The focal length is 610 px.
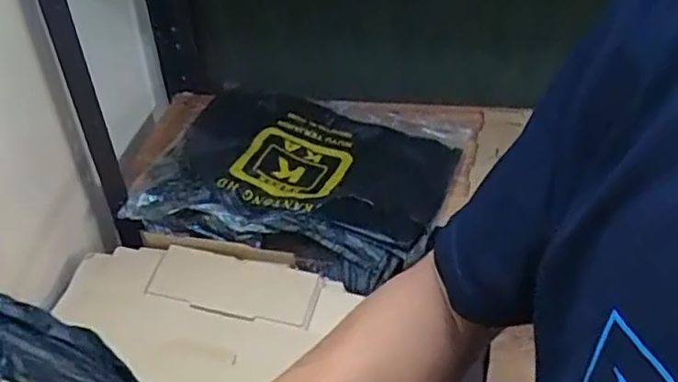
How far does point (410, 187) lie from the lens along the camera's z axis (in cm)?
83.7

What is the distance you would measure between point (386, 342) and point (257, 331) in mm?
392

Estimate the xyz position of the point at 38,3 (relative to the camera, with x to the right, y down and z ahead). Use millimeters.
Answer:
(-381, -238, 779)

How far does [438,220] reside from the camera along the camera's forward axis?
80.2 cm

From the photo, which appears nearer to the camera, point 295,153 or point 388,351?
point 388,351

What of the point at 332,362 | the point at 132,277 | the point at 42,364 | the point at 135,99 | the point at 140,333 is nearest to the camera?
the point at 42,364

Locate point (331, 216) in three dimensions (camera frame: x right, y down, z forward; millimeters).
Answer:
(-10, 32, 790)

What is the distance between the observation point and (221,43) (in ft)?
3.785

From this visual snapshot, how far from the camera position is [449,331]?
37.1cm

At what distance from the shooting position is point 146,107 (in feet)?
3.838

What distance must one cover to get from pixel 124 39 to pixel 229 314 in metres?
0.506

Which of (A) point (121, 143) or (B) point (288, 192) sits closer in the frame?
(B) point (288, 192)

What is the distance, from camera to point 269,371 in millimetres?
680

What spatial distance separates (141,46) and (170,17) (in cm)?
7.1

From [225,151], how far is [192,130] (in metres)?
0.057

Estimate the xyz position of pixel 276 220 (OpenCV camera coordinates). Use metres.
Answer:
(-0.081, 0.038, 0.792)

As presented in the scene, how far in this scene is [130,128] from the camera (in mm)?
1178

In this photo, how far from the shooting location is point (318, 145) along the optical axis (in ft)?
3.040

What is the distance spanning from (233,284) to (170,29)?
498mm

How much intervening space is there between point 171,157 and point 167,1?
0.843 ft

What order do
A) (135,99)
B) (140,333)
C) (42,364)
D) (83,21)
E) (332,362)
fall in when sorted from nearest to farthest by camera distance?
(42,364)
(332,362)
(140,333)
(83,21)
(135,99)

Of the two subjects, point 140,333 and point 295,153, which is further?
point 295,153

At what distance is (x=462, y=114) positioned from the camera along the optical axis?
101.8 cm
